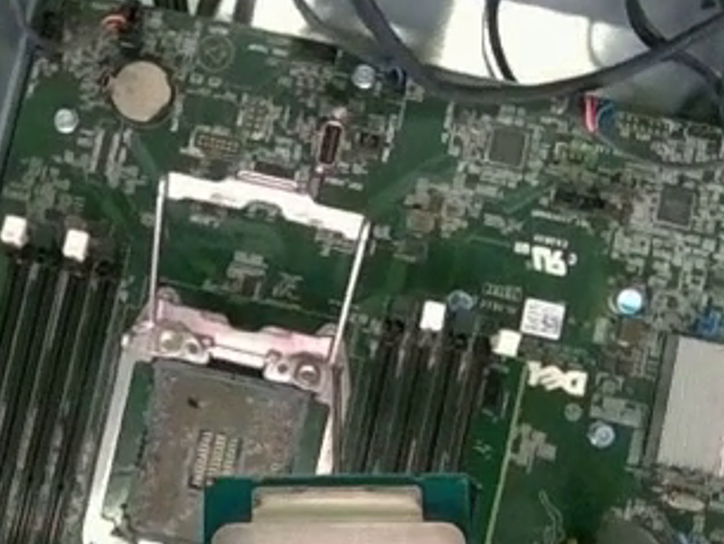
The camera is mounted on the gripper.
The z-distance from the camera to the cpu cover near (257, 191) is 31.0 cm.
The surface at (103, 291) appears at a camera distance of 30.1 cm.
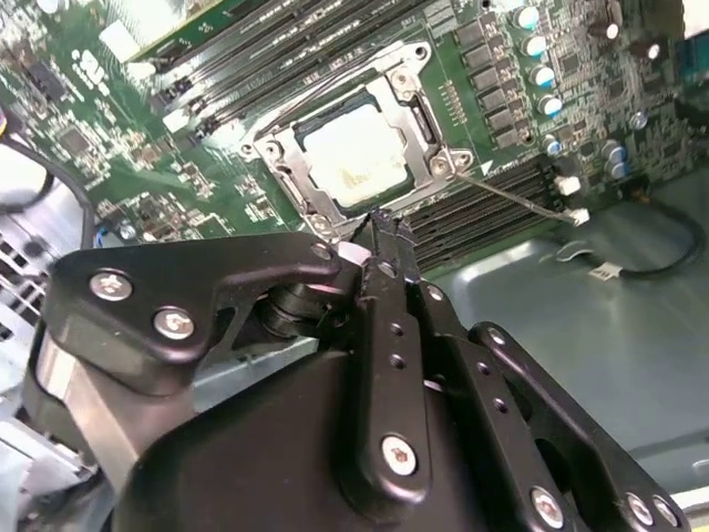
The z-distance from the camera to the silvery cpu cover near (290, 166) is 21.7 cm.
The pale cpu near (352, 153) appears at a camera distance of 21.2 cm.
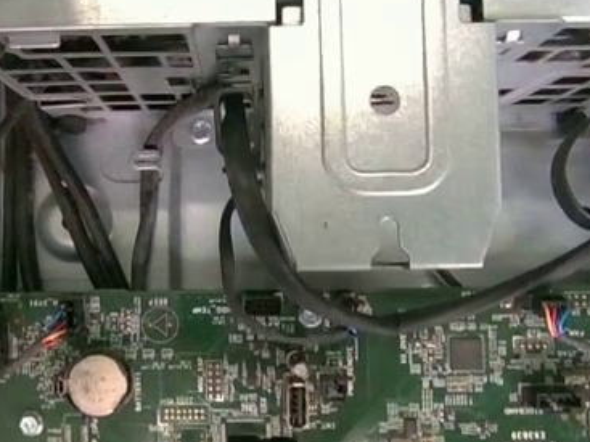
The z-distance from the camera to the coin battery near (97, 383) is 20.2 cm.
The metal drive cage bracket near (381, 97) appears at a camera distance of 13.8 cm.
